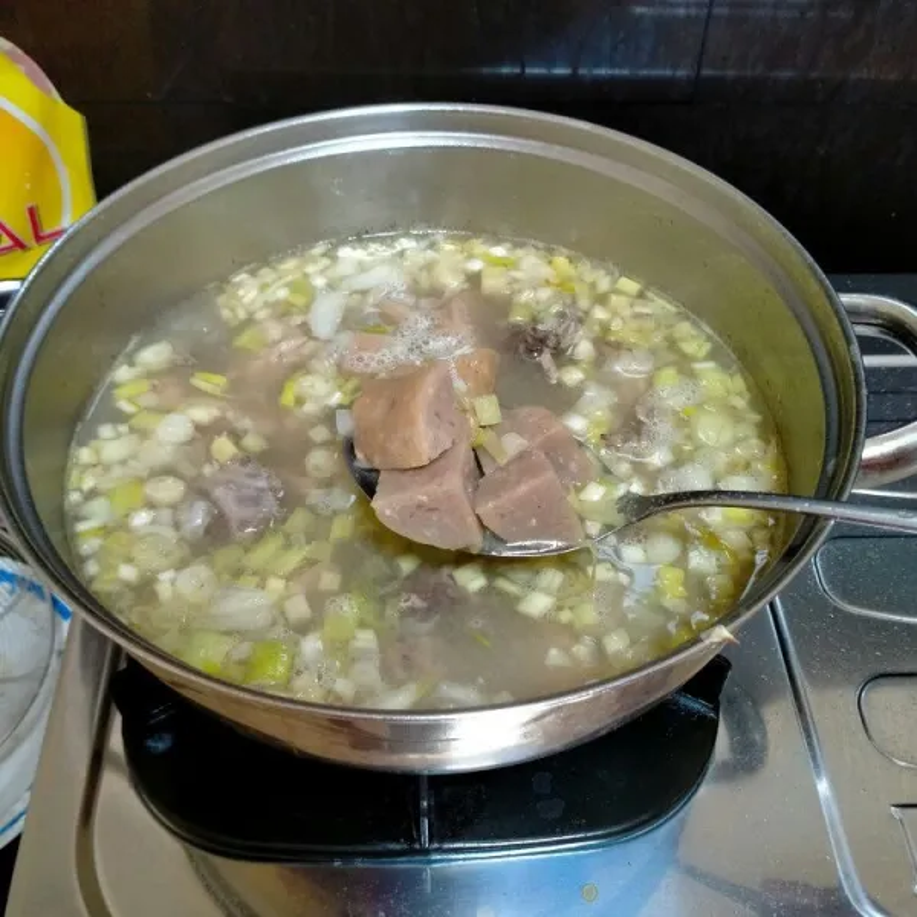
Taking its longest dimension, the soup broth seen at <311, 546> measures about 9 inches.
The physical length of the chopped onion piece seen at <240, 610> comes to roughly 1 inch.
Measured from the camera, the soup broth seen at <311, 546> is 18 inches away.
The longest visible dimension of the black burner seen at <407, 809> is 6 inches.
